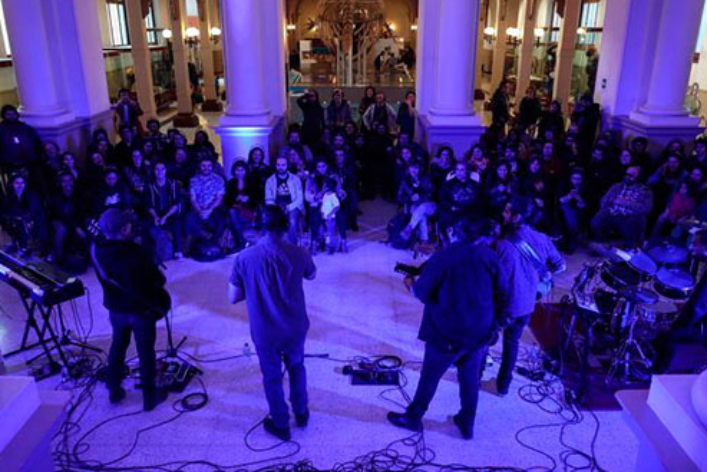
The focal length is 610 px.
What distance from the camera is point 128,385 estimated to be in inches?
202

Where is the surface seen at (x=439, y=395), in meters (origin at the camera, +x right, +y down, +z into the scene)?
(0.71, 1.31, 5.01)

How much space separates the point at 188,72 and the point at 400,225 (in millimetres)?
13453

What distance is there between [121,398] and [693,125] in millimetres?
9079

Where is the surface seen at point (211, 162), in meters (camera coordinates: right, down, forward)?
(-1.86, -0.96, 7.97)

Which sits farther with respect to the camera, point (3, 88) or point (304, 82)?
point (304, 82)

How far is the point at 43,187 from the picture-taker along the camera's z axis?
27.5ft

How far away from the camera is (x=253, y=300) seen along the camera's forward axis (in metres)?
4.05

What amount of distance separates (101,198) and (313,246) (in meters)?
2.73

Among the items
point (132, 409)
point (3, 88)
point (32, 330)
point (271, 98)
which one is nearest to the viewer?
point (132, 409)

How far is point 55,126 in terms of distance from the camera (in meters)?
9.30

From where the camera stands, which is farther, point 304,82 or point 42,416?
point 304,82

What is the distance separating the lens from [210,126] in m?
17.0

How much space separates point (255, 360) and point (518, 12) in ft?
79.6

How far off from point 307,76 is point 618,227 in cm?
1348

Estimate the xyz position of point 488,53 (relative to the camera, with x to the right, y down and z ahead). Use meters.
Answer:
(6.51, -8.80, 29.62)

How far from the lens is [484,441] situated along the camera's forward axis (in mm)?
4458

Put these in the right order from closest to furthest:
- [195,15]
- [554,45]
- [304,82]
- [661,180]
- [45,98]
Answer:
[661,180]
[45,98]
[304,82]
[554,45]
[195,15]

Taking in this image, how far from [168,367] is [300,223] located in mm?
3175

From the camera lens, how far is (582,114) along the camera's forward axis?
35.1 ft

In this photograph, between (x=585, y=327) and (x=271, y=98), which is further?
(x=271, y=98)

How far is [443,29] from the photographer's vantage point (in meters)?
9.59

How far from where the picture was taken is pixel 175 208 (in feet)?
25.1
